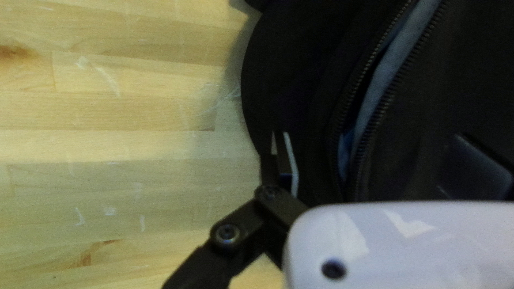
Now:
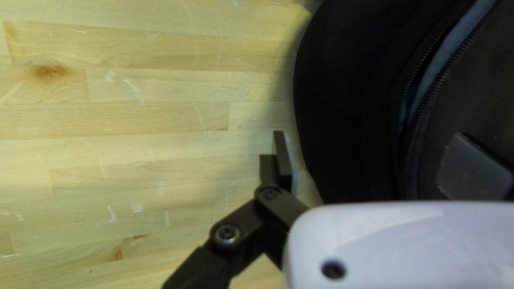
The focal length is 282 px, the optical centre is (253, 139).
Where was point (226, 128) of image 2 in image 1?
[213, 129]
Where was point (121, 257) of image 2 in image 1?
[90, 263]
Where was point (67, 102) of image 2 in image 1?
[28, 89]
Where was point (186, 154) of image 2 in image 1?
[167, 155]
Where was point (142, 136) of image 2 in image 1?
[117, 132]
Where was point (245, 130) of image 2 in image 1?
[234, 132]
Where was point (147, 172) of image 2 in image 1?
[122, 172]
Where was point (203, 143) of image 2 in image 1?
[186, 144]
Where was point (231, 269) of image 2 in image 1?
on the gripper
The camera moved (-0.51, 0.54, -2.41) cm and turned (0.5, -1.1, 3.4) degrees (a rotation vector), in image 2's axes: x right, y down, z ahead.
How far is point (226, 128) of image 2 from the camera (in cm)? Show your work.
In image 1: (213, 129)
Lens distortion: small
Corrected for the turn = (213, 129) rotated by (-0.5, 1.1, -3.4) degrees = (218, 134)
Disparity in x = 218 - 226 = -8 px, too small to triangulate
Depth ≈ 26.8 cm
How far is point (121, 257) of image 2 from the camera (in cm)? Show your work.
In image 1: (90, 263)
Lens distortion: small
Corrected for the turn = (90, 263) rotated by (-0.5, 1.1, -3.4) degrees = (104, 274)
Disparity in x = 104 - 121 = -17 px
Pixels from centre = 104 - 253 = -149 px
Depth = (focal length · move right - pixels from centre · move ahead) / disparity = (282 · (-0.51) - (-149) · (-2.41)) / (-17) = (-143.82 - 359.09) / (-17) = -502.91 / (-17) = 29.6 cm
